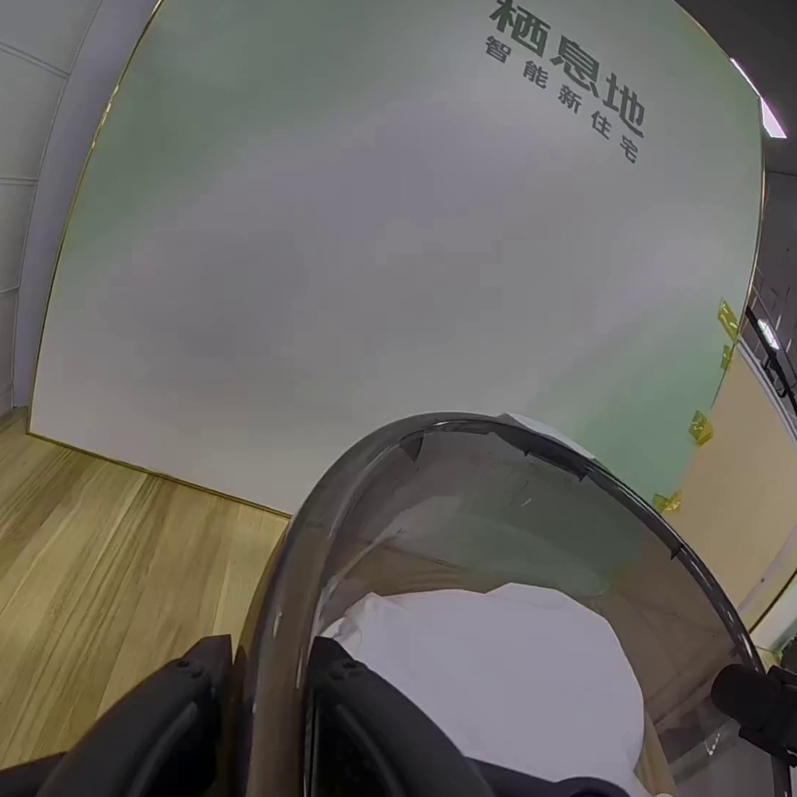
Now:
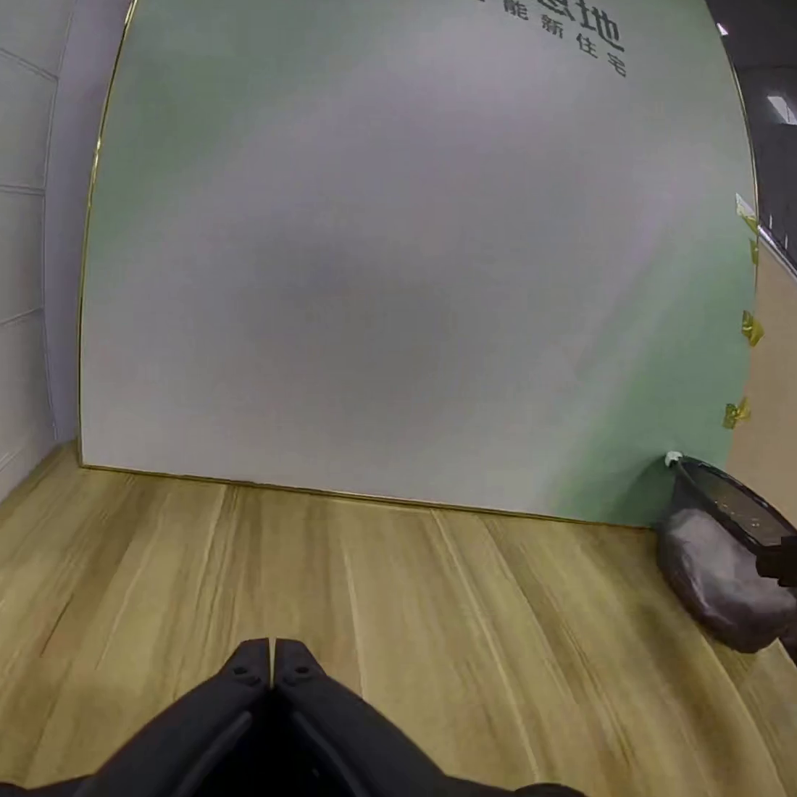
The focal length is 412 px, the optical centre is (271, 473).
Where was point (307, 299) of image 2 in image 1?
[244, 327]
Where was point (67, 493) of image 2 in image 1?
[10, 457]
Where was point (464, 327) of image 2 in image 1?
[386, 377]
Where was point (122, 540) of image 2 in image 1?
[45, 509]
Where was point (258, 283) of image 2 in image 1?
[204, 305]
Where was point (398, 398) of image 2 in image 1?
[311, 429]
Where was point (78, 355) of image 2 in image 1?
[40, 337]
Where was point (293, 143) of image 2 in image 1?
[264, 180]
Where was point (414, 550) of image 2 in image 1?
hidden
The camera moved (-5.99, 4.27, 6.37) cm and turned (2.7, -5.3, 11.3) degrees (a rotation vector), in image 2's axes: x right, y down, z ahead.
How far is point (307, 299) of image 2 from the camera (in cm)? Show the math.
Same point in image 1: (244, 327)
Lens distortion: too large to triangulate
Depth ~ 43.0 cm
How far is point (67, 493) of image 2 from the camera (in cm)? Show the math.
Same point in image 1: (10, 457)
Lens distortion: too large to triangulate
Depth ~ 45.5 cm
